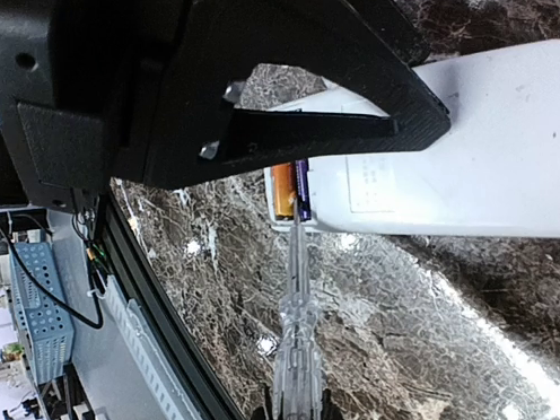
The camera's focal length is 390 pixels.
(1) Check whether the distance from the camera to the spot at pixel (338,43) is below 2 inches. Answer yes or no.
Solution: no
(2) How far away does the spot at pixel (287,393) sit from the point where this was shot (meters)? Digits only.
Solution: 0.082
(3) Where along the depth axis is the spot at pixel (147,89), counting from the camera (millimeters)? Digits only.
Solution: 67
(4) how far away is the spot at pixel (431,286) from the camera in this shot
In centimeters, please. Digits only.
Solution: 13.0
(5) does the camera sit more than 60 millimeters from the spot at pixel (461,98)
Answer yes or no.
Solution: yes
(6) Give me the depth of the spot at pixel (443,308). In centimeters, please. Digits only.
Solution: 12.8
